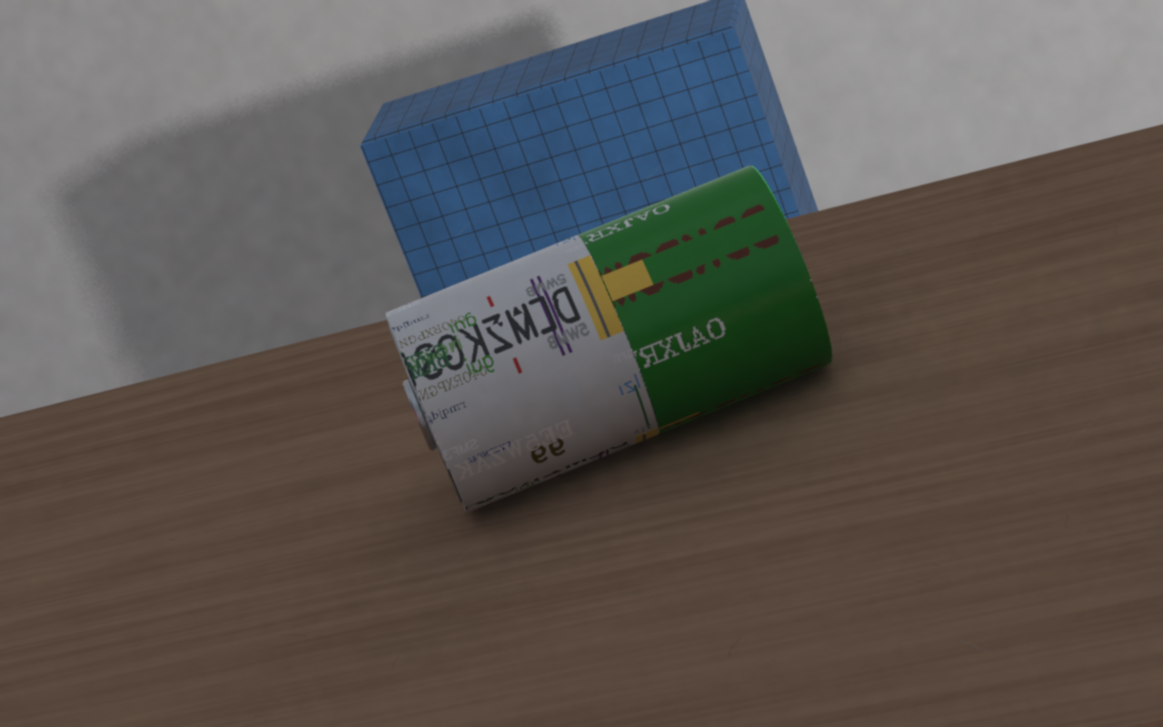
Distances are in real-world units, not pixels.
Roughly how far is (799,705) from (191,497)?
0.170 meters

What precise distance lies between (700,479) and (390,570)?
4.9cm

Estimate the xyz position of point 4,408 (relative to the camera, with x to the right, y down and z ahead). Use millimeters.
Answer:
(-706, 55, 3611)

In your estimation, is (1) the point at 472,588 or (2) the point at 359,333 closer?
(1) the point at 472,588

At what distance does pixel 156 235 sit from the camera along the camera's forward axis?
3.450 m

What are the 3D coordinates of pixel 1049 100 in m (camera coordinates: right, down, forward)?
(0.493, -0.277, 3.107)

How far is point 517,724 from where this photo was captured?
38.3cm

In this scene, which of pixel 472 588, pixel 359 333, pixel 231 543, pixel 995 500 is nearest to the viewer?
pixel 995 500

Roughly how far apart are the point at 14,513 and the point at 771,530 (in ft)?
0.569

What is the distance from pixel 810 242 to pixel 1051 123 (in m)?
2.657

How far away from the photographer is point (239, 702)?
42.0cm

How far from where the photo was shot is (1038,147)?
3.133m

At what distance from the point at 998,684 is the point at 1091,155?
0.565ft

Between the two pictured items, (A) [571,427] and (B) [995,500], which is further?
(A) [571,427]

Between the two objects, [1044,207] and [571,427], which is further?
[1044,207]

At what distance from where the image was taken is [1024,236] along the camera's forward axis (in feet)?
1.567

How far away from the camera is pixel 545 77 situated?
245.7 centimetres

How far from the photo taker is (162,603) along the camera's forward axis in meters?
0.464

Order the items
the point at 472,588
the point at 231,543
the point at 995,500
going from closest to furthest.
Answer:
the point at 995,500 < the point at 472,588 < the point at 231,543

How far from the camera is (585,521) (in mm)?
435

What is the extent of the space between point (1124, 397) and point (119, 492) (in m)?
0.191

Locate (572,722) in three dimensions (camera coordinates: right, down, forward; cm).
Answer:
(-0.1, 4.6, 37.8)

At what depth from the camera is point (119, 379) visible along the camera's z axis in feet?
11.649
